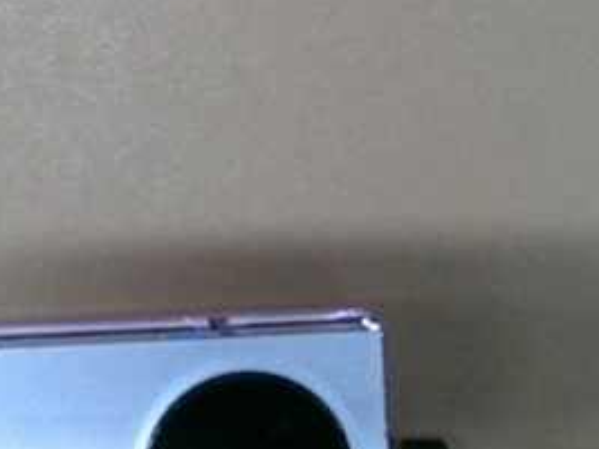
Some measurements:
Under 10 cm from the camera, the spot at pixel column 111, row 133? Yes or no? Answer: No.
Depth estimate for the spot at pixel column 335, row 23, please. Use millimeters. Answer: 152
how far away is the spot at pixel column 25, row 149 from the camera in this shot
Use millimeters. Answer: 149
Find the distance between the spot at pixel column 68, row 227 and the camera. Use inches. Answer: 5.9
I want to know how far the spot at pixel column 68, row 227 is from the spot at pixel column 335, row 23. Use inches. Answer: 2.3
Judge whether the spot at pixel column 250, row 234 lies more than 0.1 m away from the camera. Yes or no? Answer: Yes.
